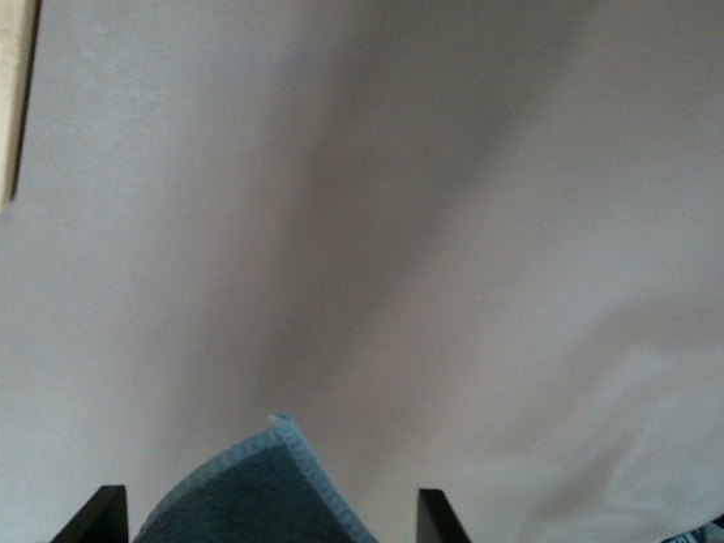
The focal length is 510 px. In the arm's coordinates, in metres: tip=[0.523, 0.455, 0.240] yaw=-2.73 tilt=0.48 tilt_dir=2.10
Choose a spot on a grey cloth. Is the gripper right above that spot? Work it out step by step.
Grey cloth: at (256, 542)
Going straight down, the gripper lands at: (270, 213)
Offset right in the image ~ -0.004 m
Offset up in the image ~ 0.017 m, ignoring height (the point only appears below the landing spot because of the viewpoint)
Image right, in the arm's axes = (cos(yaw), sin(yaw)) = (cos(-2.73), sin(-2.73)) = (-0.916, -0.400)
Image up, in the arm's axes = (-sin(yaw), cos(yaw)) = (0.400, -0.916)
Move = offset right * image right + offset up * image up = -0.004 * (-0.916, -0.400) + 0.017 * (0.400, -0.916) = (0.010, -0.014) m
Goal = tip + move = (0.523, 0.455) + (0.010, -0.014) = (0.533, 0.441) m
Length of the move = sqrt(0.010**2 + (-0.014)**2) = 0.017 m
Lined up (within 0.02 m)? 0.017 < 0.02, so yes
